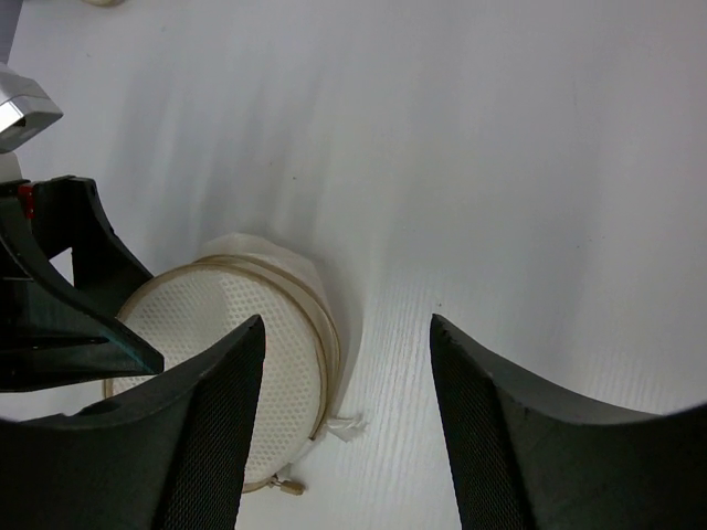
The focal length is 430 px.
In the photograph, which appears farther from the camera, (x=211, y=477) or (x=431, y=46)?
(x=431, y=46)

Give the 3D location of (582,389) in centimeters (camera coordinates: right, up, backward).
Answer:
(12.9, -6.9, -23.9)

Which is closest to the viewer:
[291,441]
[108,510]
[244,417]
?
[108,510]

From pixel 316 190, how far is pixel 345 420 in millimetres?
172

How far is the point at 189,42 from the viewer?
435 millimetres

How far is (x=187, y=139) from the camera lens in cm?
41.4

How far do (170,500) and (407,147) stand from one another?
276 mm

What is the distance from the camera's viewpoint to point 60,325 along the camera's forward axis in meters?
0.23

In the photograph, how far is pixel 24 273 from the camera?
0.21 meters

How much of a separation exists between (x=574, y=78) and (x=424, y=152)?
3.98 inches

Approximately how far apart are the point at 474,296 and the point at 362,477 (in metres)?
0.14

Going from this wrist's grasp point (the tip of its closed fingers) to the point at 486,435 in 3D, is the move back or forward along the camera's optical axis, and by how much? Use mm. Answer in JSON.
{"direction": "back", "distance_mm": 61}

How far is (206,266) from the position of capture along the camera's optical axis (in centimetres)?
28.6

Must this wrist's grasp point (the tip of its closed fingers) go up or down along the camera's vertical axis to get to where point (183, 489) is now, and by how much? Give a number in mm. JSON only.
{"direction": "down", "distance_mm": 20}

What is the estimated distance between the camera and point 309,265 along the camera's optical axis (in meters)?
0.33

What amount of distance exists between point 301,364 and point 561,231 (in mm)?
184

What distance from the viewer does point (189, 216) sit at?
39.7 cm

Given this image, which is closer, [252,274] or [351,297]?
[252,274]

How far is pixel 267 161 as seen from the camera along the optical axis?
0.36m

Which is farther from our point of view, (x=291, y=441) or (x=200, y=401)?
(x=291, y=441)

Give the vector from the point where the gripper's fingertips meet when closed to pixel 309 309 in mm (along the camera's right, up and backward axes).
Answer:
(-26, -8, -139)

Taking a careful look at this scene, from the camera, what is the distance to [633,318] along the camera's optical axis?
0.23 m

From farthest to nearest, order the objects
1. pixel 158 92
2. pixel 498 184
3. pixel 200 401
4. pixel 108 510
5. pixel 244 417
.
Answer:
pixel 158 92 > pixel 498 184 > pixel 244 417 > pixel 200 401 > pixel 108 510

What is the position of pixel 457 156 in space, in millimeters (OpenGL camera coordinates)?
(71, 74, -290)

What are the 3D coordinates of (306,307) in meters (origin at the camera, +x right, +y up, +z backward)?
(-0.030, -0.027, -0.288)

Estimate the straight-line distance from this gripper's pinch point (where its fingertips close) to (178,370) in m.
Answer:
0.06

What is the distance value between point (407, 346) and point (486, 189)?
11.5 cm
